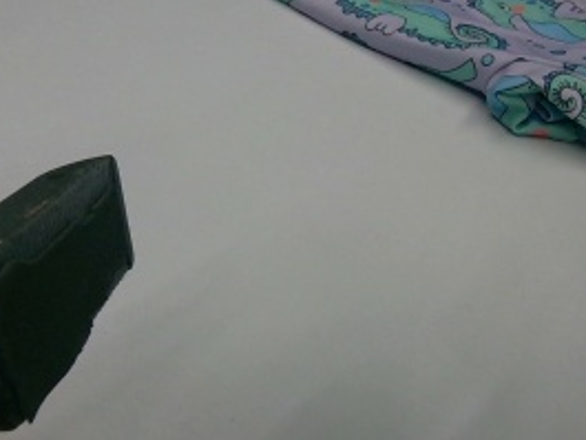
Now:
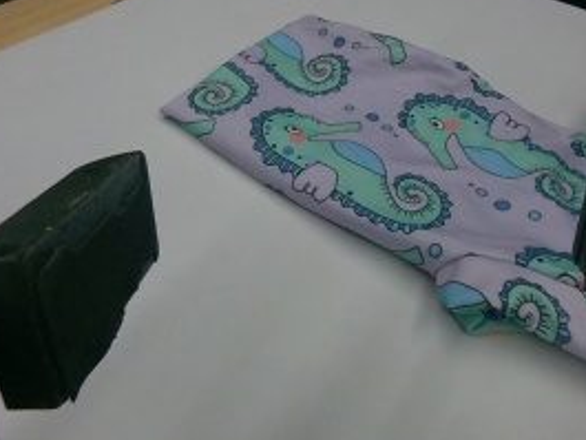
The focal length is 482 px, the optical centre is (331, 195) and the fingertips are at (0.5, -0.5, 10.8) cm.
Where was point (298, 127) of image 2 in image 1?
out of view
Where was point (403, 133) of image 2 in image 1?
[471, 10]
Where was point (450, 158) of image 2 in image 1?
[512, 26]
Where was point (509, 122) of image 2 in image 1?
[574, 9]
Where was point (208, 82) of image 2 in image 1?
out of view
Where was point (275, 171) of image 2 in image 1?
[351, 18]
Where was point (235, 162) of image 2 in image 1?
[318, 19]
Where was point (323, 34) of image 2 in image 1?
out of view
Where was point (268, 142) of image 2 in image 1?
[349, 0]
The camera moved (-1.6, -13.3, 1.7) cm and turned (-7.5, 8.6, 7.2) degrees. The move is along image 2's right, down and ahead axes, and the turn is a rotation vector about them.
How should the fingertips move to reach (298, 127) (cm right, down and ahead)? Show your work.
Match in image 1: out of view, so can't triangulate
Depth by eye ≈ 28.1 cm
Right of the camera = (x - centre x) × depth / focal length = (298 - 331) × 28.1 / 482 = -1.9 cm
Down from the camera = (y - centre y) × depth / focal length = (127 - 195) × 28.1 / 482 = -4.0 cm
Offset = (right, down, depth) - fingertips = (-1.9, -4.0, 28.1) - (0.5, -0.5, 10.8) = (-2.4, -3.5, 17.3) cm
If I closed now, would that point be between the fingertips? no
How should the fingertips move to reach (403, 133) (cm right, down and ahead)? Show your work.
Match in image 1: (471, 10)
Lens distortion: small
Without the rotation = (471, 10) rotated by (7.5, -8.6, -7.2) degrees = (373, -72)
Disparity in y = -72 - 133 = -205 px
Pixels from centre = -72 - 195 = -267 px
Depth = (focal length × move down - pixels from centre × move ahead) / disparity = (482 × (-13.3) - (-267) × 1.7) / (-205) = (-6410.6 - (-453.9)) / (-205) = -5956.7 / (-205) = 29.1 cm
Right of the camera = (x - centre x) × depth / focal length = (403 - 331) × 29.1 / 482 = 4.3 cm
Down from the camera = (y - centre y) × depth / focal length = (133 - 195) × 29.1 / 482 = -3.7 cm
Offset = (right, down, depth) - fingertips = (4.3, -3.7, 29.1) - (0.5, -0.5, 10.8) = (3.8, -3.2, 18.3) cm
If I closed now, would that point be between the fingertips? no
